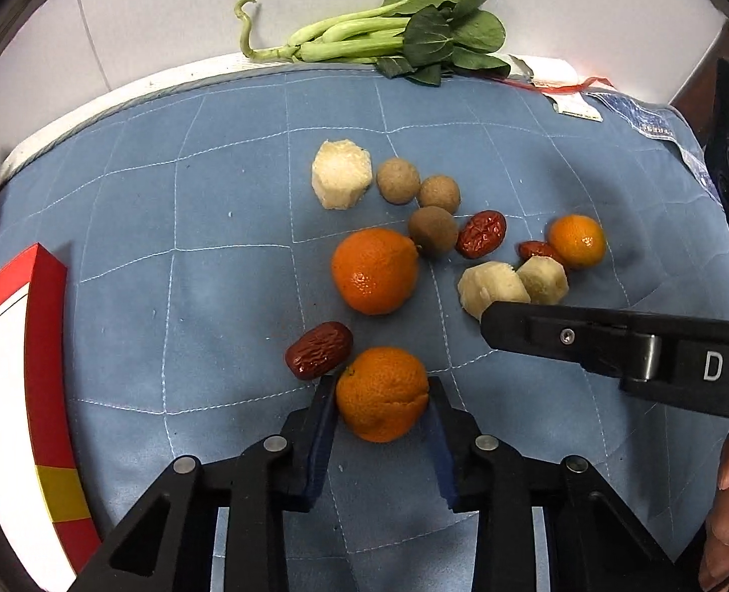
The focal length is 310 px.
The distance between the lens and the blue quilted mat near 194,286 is 12.2 cm.
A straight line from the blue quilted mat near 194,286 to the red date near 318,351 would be 6.4 cm long.
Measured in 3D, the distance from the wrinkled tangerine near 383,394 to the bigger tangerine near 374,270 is 4.4 cm.
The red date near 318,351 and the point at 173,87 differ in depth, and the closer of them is the red date near 318,351.
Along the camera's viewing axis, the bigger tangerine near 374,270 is 11.0 cm out.
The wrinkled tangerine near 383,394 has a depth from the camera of 9.3 cm.
